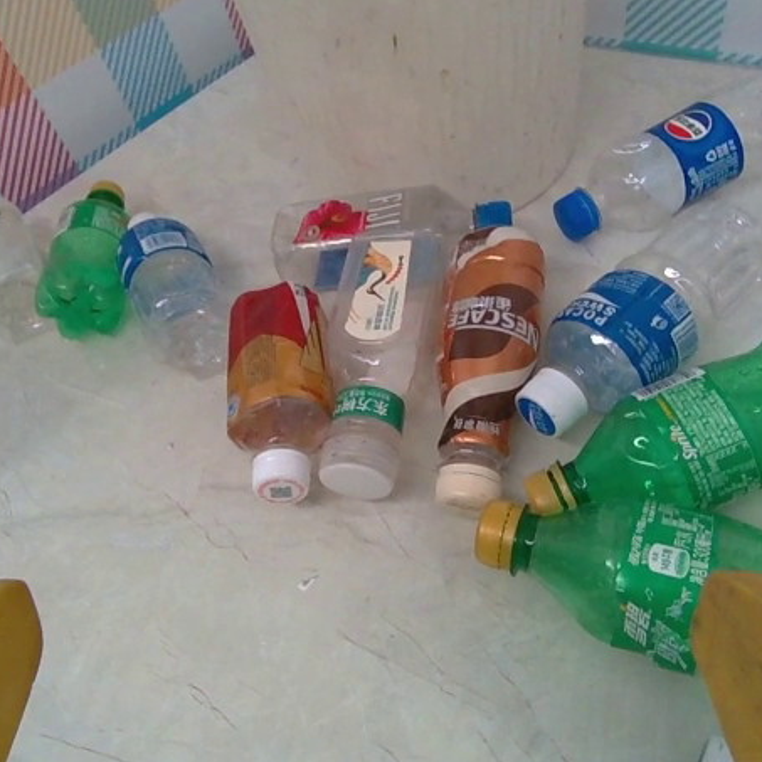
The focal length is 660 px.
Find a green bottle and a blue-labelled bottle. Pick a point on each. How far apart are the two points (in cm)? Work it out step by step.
Green bottle: pixel (715, 433), depth ~ 27.7 cm
Blue-labelled bottle: pixel (628, 332), depth ~ 31.8 cm
Offset across the image ~ 4.9 cm
Depth offset = 31.8 - 27.7 = 4.1 cm
Straight-line distance = sqrt(offset across the image**2 + depth offset**2) = sqrt(4.9**2 + 4.1**2) = 6.4 cm
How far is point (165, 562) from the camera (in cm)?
36.3
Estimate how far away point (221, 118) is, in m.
0.698
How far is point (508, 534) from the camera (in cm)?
28.4
